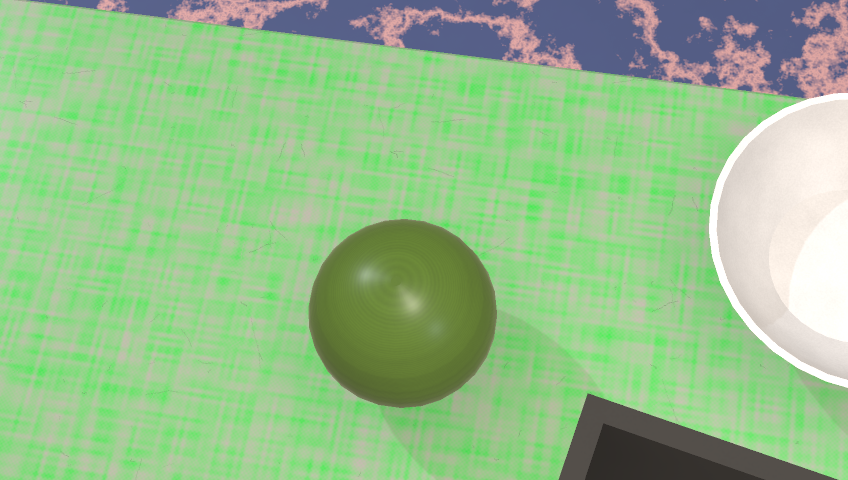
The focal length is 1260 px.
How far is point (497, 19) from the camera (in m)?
1.337
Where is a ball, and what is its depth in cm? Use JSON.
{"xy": [402, 313], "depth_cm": 45.0}
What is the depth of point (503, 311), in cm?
52.3
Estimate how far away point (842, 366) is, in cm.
49.0
